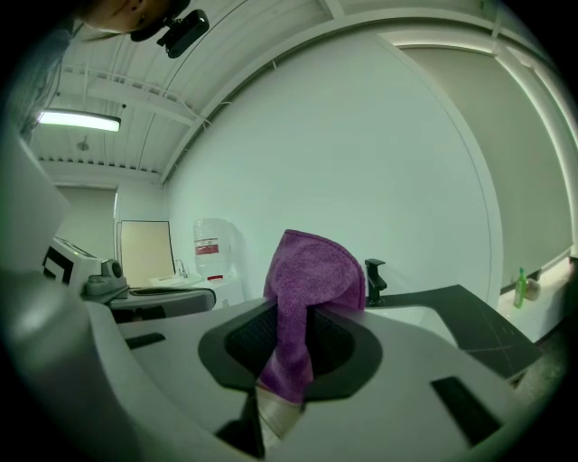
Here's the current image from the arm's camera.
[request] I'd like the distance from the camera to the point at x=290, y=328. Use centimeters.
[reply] About 8.5 centimeters.
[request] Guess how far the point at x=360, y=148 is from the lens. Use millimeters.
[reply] Depth: 567 millimeters.
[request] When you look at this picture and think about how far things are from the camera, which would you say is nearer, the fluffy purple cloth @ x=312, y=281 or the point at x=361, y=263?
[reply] The nearer one is the fluffy purple cloth @ x=312, y=281.
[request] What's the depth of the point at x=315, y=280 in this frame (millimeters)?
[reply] Roughly 94 millimeters from the viewpoint.
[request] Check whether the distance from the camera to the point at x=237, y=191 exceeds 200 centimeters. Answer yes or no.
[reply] no
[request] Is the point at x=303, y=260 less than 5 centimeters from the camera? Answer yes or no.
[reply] no
